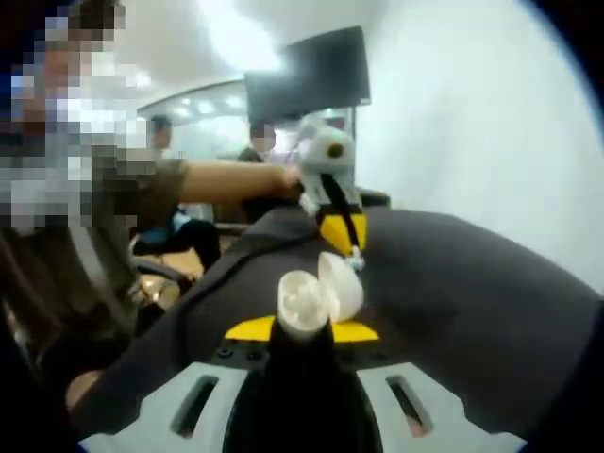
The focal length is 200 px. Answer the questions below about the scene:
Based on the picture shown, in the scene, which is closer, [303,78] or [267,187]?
[267,187]

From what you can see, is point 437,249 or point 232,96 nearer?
point 437,249

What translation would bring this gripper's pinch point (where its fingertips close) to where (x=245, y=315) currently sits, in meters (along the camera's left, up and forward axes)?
(0.056, -0.013, 0.015)

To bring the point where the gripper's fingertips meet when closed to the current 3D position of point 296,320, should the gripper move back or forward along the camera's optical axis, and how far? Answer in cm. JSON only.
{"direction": "back", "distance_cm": 3.1}

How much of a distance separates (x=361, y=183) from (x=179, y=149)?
2.82m

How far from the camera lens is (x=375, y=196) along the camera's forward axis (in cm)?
129.5

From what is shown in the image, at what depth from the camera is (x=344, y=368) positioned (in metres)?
0.06

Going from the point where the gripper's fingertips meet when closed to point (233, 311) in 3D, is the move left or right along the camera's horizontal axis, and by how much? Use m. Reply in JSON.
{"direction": "left", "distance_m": 0.067}

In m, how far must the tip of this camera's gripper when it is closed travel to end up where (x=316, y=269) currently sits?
0.10

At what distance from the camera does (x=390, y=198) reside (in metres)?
1.29

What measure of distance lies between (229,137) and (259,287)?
2.99m

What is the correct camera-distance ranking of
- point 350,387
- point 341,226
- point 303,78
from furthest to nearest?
point 303,78 > point 341,226 > point 350,387

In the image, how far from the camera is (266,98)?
2.622 ft

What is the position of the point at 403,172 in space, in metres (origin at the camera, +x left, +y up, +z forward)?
(-0.618, 0.347, 1.090)

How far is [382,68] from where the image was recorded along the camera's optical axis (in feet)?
3.60

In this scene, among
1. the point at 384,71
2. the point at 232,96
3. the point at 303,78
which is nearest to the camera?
the point at 303,78

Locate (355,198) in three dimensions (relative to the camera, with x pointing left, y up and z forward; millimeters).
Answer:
(-74, 42, 275)

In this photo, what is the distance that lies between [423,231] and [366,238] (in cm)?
16.7

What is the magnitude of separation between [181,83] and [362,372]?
383.7cm

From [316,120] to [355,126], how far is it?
2144mm

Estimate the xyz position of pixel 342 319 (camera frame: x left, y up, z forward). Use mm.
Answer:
(-21, -48, 98)

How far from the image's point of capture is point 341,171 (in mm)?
287

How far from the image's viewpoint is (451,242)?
328 mm

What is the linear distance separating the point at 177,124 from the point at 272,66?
2.79 meters

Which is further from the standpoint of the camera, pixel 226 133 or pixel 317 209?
pixel 226 133

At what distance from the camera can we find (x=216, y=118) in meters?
2.51

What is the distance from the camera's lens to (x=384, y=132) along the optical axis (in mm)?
1302
